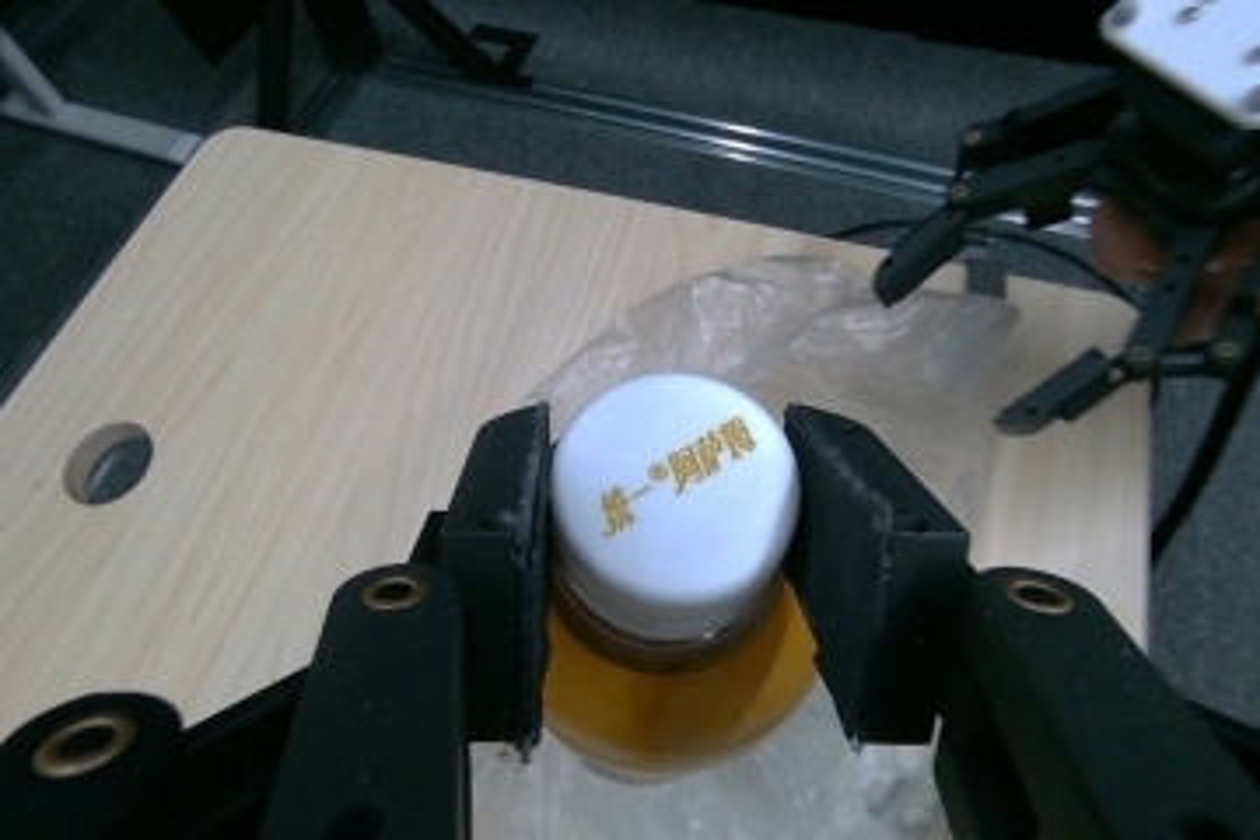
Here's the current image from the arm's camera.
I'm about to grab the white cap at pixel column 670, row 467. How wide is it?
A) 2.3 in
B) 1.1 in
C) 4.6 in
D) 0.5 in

B) 1.1 in

